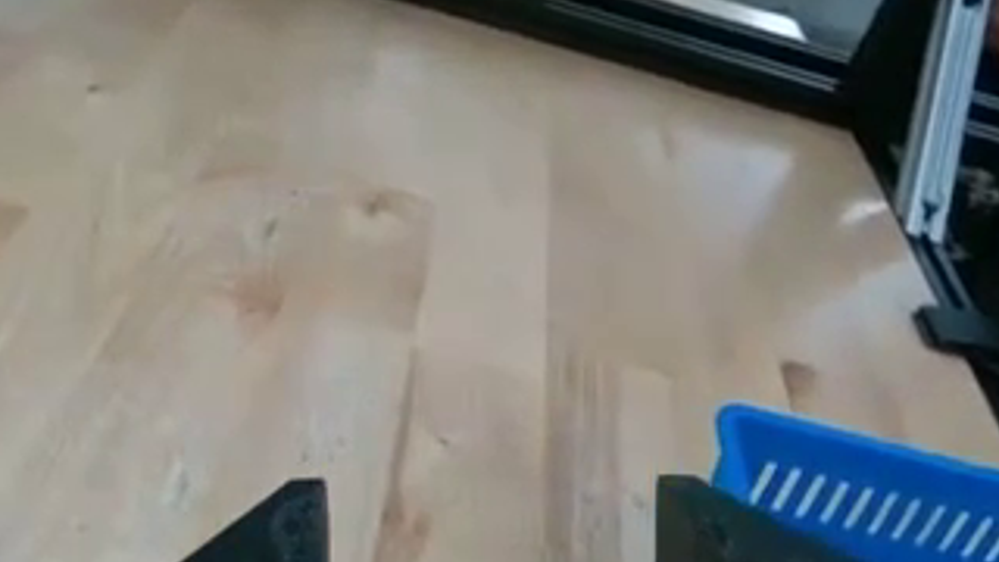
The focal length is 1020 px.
Question: In order to align with the blue slatted plastic basket at [984, 538], should the arm translate left or right?
Answer: Right.

Question: Along the gripper's pointing direction, how far is the fingertip plane from the blue slatted plastic basket at [984, 538]? Give it in m.
Answer: 0.140 meters.

Question: in the cam frame, jaws up or down toward the blue slatted plastic basket at [984, 538]
Answer: Down.

